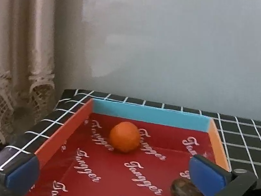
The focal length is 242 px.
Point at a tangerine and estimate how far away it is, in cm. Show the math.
Position in the image: (125, 136)
Edges: (110, 144), (139, 130)
Size in the image = √((139 − 110)² + (144 − 130)²) = 32 px
Actual size ≈ 4.0 cm
Distance from the camera = focal length × actual size ÷ size in the image = 242 × 4.0 ÷ 32 = 30.2 cm
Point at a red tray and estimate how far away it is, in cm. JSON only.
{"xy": [149, 118], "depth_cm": 31.8}
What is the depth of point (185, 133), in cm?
31.1
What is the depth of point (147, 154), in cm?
31.0
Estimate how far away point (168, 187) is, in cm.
25.0
